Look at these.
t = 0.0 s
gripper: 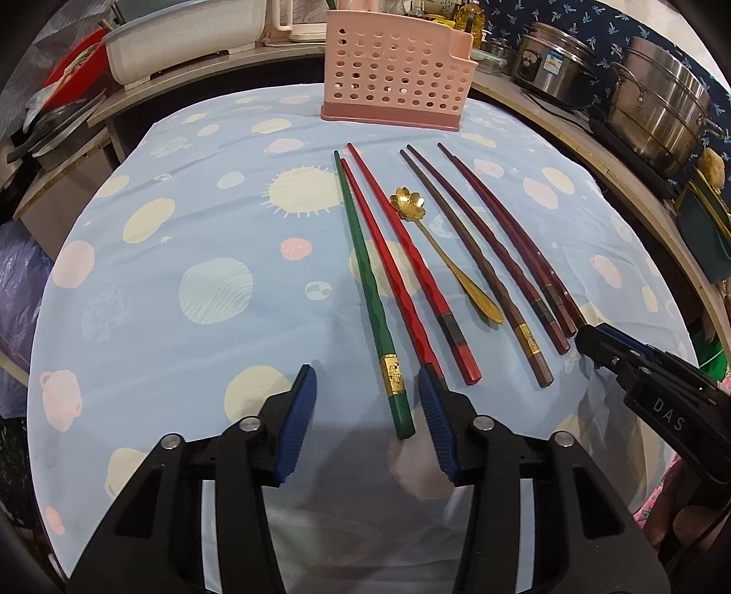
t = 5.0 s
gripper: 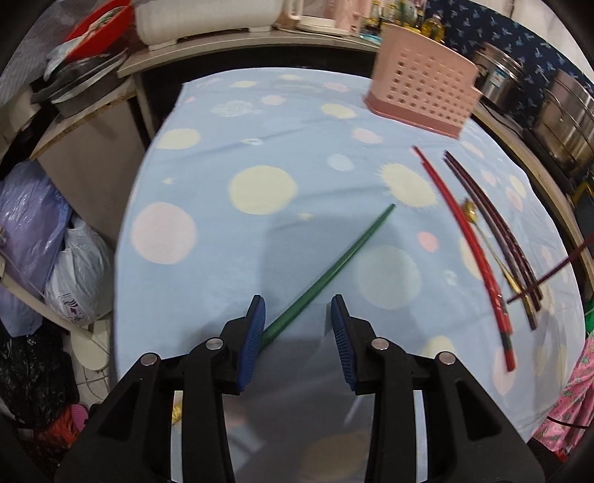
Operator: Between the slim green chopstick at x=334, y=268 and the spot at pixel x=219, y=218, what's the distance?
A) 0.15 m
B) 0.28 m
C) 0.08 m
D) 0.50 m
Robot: C) 0.08 m
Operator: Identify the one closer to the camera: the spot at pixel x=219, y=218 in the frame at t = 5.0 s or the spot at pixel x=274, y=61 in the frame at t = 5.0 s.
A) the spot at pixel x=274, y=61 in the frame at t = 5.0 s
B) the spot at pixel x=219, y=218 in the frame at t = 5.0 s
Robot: B) the spot at pixel x=219, y=218 in the frame at t = 5.0 s
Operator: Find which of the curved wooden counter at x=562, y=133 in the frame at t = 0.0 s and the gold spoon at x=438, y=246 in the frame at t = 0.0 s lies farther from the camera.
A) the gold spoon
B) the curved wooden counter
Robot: B) the curved wooden counter
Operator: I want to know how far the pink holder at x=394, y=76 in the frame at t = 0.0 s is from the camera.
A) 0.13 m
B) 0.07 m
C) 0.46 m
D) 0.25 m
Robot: D) 0.25 m
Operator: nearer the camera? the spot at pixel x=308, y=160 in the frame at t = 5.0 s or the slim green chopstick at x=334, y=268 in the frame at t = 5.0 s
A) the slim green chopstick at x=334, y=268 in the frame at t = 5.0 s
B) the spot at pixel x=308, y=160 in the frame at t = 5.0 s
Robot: A) the slim green chopstick at x=334, y=268 in the frame at t = 5.0 s
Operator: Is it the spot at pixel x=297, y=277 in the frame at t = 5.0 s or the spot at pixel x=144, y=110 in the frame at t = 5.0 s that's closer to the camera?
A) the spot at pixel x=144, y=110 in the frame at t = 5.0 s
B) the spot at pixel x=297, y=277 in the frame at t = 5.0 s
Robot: B) the spot at pixel x=297, y=277 in the frame at t = 5.0 s
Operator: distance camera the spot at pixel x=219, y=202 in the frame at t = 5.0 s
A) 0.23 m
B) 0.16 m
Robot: B) 0.16 m
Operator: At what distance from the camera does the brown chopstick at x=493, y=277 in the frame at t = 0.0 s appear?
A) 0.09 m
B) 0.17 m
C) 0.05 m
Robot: B) 0.17 m
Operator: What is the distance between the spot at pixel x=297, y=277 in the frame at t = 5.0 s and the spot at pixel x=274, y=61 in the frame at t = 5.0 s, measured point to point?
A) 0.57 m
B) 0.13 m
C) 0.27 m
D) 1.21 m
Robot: A) 0.57 m
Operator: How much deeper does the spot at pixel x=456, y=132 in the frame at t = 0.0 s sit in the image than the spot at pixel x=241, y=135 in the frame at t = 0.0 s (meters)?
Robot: 0.05 m
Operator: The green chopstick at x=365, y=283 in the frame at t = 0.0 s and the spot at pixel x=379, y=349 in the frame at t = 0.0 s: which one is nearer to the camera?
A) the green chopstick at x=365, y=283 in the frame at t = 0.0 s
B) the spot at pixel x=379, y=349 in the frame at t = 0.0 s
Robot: B) the spot at pixel x=379, y=349 in the frame at t = 0.0 s
